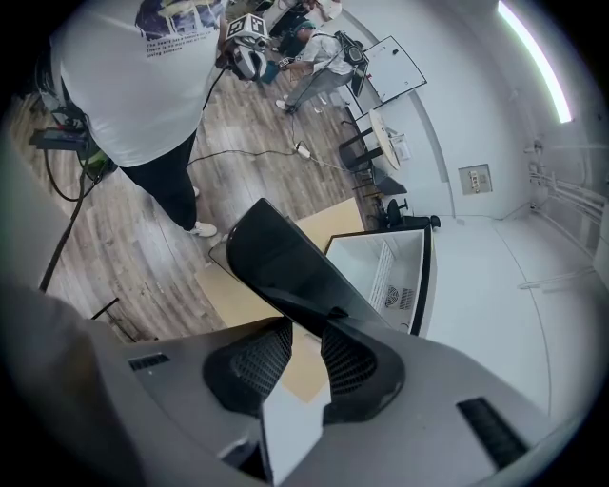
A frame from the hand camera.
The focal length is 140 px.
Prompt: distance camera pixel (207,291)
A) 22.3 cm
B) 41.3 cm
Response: B

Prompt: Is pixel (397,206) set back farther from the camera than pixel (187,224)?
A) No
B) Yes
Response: B

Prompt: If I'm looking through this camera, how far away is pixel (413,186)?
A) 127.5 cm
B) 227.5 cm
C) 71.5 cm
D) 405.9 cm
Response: B

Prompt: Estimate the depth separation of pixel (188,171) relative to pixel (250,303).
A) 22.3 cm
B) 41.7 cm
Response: B

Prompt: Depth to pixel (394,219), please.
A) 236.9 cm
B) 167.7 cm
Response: A

